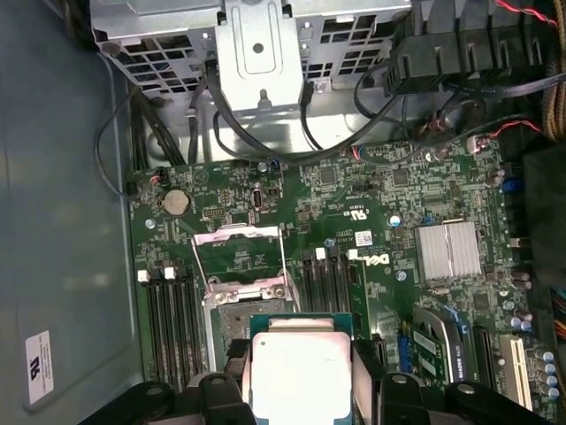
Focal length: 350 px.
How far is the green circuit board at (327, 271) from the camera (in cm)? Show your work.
True size ≈ 29.3 cm
Opposite edges: (138, 284), (512, 259)
Size in the image = √((512 − 138)² + (284 − 259)²) = 375 px
Depth = focal length × true size / size in the image = 350 × 29.3 / 375 = 27.3 cm
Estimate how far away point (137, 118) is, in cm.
30.0
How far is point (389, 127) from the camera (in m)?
0.30
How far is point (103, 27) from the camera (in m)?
0.21
